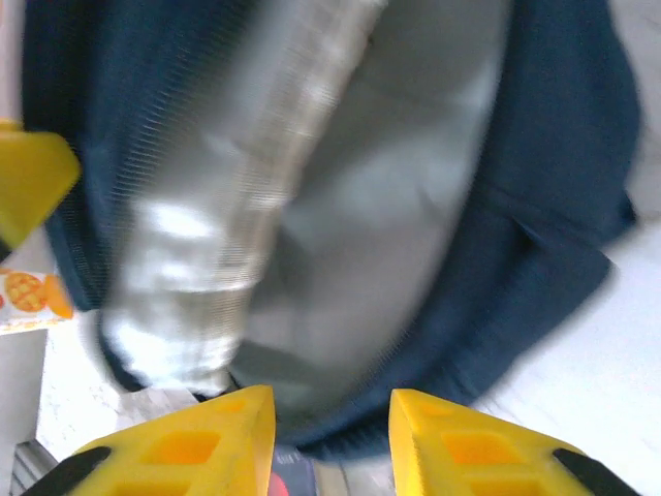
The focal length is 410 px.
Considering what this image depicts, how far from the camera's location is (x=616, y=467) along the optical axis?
0.165 m

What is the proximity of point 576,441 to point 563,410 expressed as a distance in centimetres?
1.3

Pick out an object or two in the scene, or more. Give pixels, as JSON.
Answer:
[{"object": "grey panel", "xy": [341, 207]}]

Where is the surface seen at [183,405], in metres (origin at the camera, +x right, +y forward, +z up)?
(-0.130, 0.358, -0.137)

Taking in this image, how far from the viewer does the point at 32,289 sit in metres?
0.493

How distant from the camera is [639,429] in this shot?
6.33 inches

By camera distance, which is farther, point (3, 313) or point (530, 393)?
point (3, 313)

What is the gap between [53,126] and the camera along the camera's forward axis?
0.154m

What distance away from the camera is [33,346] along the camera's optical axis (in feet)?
2.057

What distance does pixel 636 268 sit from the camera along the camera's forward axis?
16.6 cm

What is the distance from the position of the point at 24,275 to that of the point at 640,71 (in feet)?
2.002

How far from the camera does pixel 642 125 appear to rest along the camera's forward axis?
167 millimetres

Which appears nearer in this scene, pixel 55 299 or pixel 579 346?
pixel 579 346

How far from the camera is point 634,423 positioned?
6.38 inches

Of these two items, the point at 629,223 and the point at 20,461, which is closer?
the point at 629,223

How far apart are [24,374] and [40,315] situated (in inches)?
7.86

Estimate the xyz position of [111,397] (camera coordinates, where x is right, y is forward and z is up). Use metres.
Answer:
(-0.243, 0.447, -0.162)

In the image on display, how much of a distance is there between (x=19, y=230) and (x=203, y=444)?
0.100m
